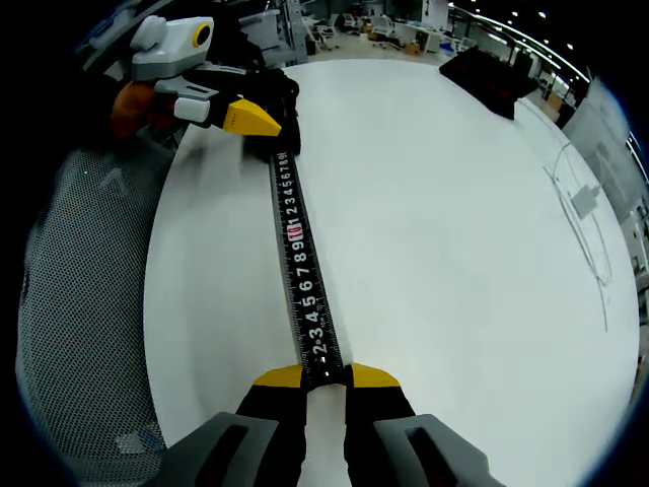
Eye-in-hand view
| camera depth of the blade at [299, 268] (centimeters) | 12.4 |
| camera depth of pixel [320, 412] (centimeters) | 11.4 |
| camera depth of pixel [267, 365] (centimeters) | 12.8 |
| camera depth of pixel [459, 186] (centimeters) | 16.9 |
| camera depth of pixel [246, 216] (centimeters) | 17.2 |
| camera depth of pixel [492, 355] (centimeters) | 11.4 |
